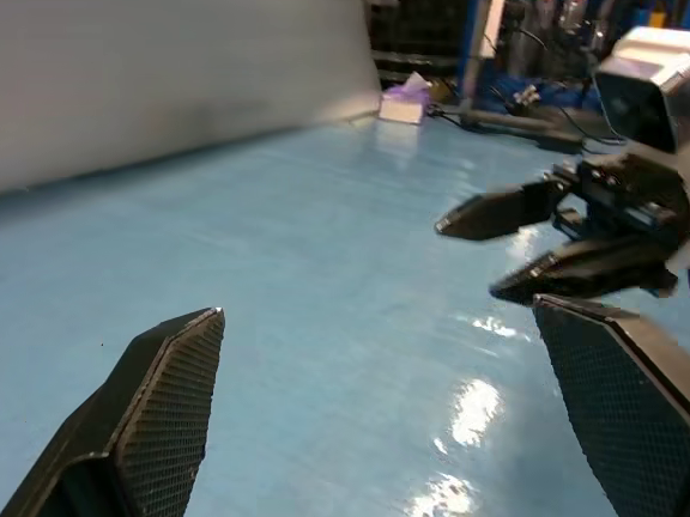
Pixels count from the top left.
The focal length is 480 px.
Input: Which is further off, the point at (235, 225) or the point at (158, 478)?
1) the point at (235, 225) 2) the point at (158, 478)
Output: 1
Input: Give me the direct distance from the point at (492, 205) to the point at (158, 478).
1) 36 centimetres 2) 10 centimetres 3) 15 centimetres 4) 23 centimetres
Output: 4
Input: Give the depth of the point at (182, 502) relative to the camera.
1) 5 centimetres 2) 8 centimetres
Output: 2
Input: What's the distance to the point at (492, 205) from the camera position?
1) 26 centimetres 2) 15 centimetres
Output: 1
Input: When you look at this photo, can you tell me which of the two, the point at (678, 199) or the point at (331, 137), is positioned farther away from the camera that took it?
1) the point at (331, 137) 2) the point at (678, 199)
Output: 1
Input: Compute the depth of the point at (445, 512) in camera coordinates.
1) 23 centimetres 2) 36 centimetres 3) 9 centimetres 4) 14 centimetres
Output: 1
